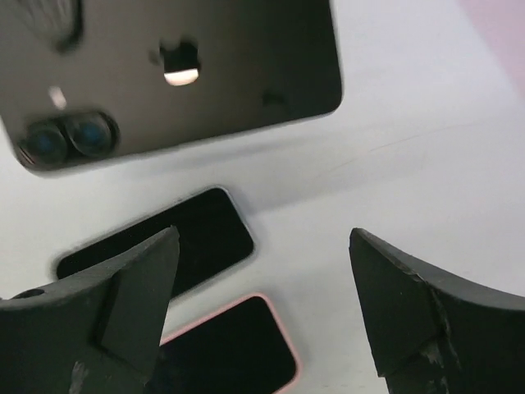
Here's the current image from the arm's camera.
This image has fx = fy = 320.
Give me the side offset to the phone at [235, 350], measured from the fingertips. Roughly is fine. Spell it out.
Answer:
two centimetres to the left
